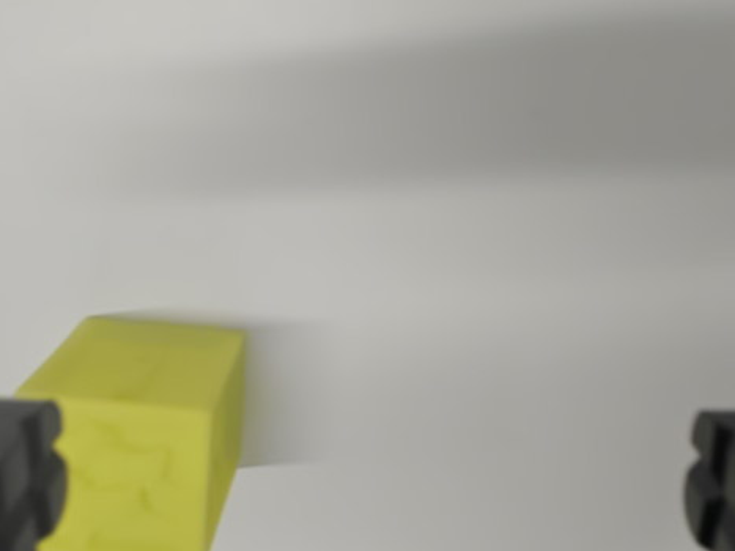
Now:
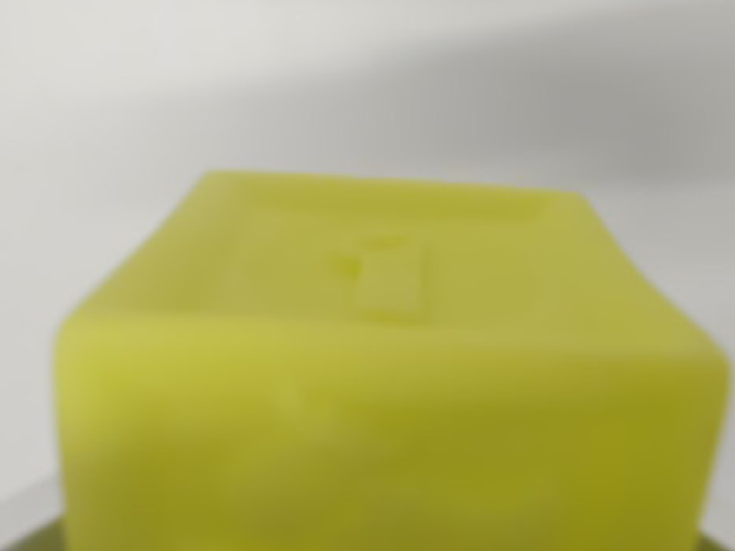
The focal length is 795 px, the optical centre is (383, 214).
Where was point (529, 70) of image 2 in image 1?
[305, 347]
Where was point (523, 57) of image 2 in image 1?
[298, 335]
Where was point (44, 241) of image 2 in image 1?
out of view
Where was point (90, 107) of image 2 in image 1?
out of view
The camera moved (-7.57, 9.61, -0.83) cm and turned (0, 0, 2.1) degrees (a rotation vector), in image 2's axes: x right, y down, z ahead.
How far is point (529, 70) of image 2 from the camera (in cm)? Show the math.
Match in image 1: (305, 347)
Lens distortion: small
With the camera's turn undone = (305, 347) rotated by (0, 0, -2.1) degrees = (310, 350)
Parallax in y = 350 - 70 = 280 px
Pixels from centre = 350 - 214 = 136 px
Depth = (focal length * move down - pixels from centre * move ahead) / parallax = (795 * 9.61 - 136 * (-0.83)) / 280 = (7639.95 - (-112.88)) / 280 = 7752.83 / 280 = 27.7 cm
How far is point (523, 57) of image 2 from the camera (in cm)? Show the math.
Match in image 1: (298, 335)
Lens distortion: small
With the camera's turn undone = (298, 335) rotated by (0, 0, -2.1) degrees = (302, 338)
Parallax in y = 338 - 57 = 281 px
Pixels from centre = 338 - 214 = 124 px
Depth = (focal length * move down - pixels from centre * move ahead) / parallax = (795 * 9.61 - 124 * (-0.83)) / 281 = (7639.95 - (-102.92)) / 281 = 7742.87 / 281 = 27.6 cm
